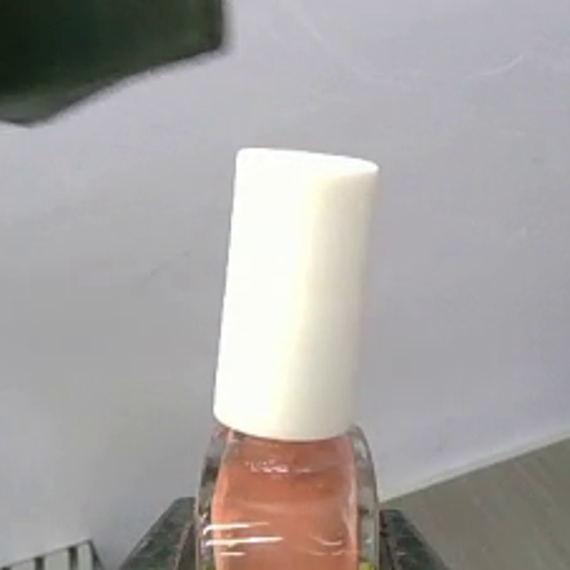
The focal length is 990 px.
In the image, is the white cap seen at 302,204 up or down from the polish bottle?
up
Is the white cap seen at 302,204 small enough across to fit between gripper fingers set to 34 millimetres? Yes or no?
yes
